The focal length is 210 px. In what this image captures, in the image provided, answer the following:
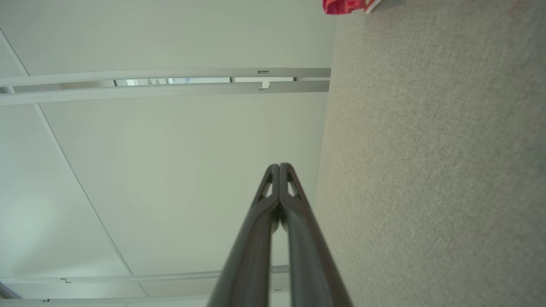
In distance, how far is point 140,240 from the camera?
3.329 ft

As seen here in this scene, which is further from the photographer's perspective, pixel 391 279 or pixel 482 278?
pixel 391 279

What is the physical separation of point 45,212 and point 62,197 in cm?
14.8

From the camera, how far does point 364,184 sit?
0.25 m

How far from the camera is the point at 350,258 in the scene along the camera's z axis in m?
0.30

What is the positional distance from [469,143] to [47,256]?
1.70 meters

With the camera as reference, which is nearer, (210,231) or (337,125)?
(337,125)

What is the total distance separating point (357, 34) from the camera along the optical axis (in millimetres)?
262

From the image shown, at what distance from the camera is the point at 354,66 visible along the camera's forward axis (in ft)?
0.89

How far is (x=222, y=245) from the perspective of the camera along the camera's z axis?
1.07 m

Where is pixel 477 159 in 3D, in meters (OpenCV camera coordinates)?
(0.123, 0.004, 0.121)

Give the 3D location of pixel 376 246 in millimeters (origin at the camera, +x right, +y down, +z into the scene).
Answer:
(116, 104, 231)

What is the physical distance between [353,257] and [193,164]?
27.21 inches

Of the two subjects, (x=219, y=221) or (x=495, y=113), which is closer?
(x=495, y=113)

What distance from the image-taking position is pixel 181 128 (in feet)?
2.45

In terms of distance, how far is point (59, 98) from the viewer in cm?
66.2

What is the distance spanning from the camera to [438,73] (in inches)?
5.68

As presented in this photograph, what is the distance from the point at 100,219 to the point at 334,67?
1.16 m

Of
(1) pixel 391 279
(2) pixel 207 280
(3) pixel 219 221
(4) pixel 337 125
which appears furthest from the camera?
(2) pixel 207 280

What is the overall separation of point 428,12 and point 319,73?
572mm

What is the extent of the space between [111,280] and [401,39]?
166.5 centimetres

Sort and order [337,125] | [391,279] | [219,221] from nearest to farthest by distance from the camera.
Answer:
1. [391,279]
2. [337,125]
3. [219,221]

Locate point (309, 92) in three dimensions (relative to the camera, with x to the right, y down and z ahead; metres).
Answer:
(0.129, -0.208, 0.720)
